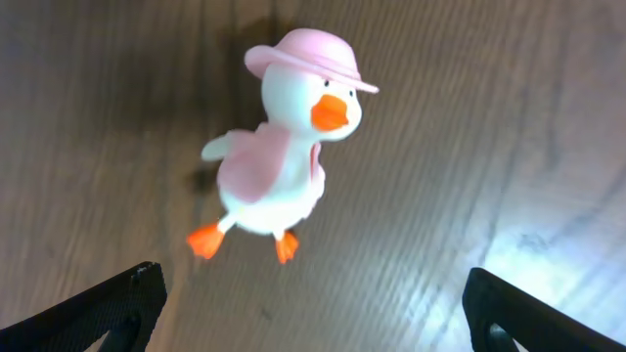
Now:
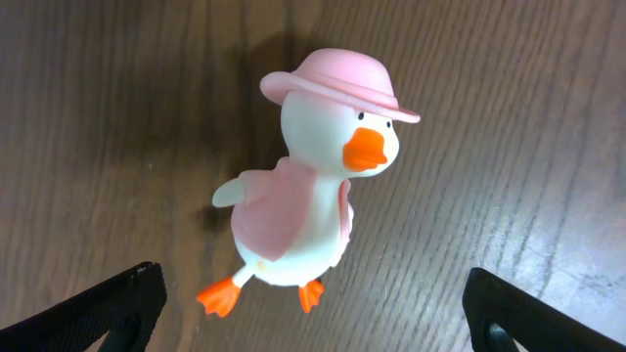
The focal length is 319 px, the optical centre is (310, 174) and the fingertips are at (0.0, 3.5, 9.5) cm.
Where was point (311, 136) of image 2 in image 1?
[285, 100]
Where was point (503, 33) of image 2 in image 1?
[455, 24]
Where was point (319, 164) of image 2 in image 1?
[291, 124]
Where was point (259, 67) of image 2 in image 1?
[246, 46]
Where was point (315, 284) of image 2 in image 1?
[291, 238]
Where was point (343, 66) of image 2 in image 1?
[315, 42]
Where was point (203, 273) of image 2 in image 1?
[193, 229]
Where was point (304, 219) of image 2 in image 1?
[280, 171]
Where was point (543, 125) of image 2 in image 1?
[489, 104]
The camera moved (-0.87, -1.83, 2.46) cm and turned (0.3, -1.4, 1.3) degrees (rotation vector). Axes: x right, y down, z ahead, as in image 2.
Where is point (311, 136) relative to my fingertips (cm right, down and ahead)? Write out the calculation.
Match in image 1: (285, 100)
Lens distortion: small
Without the rotation = (285, 100) rotated by (-0.3, 1.4, -1.3) degrees = (291, 102)
Parallax in y = 102 - 136 = -34 px
Pixels from centre = 102 - 174 = -72 px
Depth = (focal length * move down - pixels from centre * move ahead) / parallax = (319 * (-1.83) - (-72) * 2.46) / (-34) = (-583.77 - (-177.12)) / (-34) = -406.65 / (-34) = 12.0 cm
Right of the camera = (x - centre x) * depth / focal length = (311 - 310) * 12.0 / 319 = 0.0 cm
Down from the camera = (y - centre y) * depth / focal length = (136 - 174) * 12.0 / 319 = -1.4 cm
Offset = (right, down, depth) - fingertips = (0.0, -1.4, 12.0) - (0.0, 3.5, 9.5) = (0.0, -4.9, 2.5) cm
Between the fingers? no
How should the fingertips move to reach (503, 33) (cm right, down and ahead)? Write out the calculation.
Match in image 1: (455, 24)
Lens distortion: small
Without the rotation = (455, 24) rotated by (-0.3, 1.4, -1.3) degrees = (461, 21)
Parallax in x = 461 - 503 = -42 px
Pixels from centre = 461 - 310 = 151 px
Depth = (focal length * move right - pixels from centre * move ahead) / parallax = (319 * (-0.87) - 151 * 2.46) / (-42) = (-277.53 - 371.46) / (-42) = -648.99 / (-42) = 15.5 cm
Right of the camera ≈ 9.5 cm
Down from the camera ≈ -7.0 cm
Offset = (right, down, depth) - fingertips = (9.5, -7.0, 15.5) - (0.0, 3.5, 9.5) = (9.5, -10.5, 6.0) cm
Between the fingers? no
